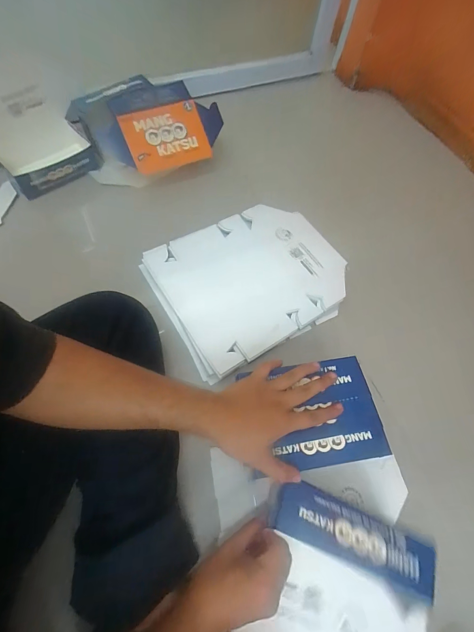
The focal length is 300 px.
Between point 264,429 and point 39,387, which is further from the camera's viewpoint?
point 264,429

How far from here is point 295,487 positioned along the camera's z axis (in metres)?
0.351

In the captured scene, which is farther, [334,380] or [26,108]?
[26,108]

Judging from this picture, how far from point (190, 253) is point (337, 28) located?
808 mm

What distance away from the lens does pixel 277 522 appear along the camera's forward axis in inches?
12.99

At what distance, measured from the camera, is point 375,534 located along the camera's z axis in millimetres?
331

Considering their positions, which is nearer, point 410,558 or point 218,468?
point 410,558

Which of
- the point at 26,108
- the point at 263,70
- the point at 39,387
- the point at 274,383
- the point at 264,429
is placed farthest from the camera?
the point at 263,70

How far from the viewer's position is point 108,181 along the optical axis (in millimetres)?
701

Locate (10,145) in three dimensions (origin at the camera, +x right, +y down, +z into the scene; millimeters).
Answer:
(-456, -344, 606)

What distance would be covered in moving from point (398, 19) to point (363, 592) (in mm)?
1215

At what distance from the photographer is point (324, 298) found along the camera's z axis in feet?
1.883

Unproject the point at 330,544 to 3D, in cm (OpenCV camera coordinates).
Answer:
(9.9, 24.1, 31.8)

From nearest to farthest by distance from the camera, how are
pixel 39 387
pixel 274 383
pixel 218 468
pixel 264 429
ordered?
pixel 39 387, pixel 264 429, pixel 274 383, pixel 218 468

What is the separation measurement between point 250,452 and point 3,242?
656 millimetres

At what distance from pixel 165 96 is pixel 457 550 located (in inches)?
38.67

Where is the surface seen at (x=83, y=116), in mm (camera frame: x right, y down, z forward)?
(-324, -421, 634)

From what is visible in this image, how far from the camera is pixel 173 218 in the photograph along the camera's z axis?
0.764 metres

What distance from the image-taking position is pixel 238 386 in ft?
1.225

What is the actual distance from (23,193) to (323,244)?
64.1 centimetres

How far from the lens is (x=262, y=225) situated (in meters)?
0.651

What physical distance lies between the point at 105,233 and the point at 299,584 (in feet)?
2.457

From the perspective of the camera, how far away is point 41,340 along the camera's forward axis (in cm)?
31.1
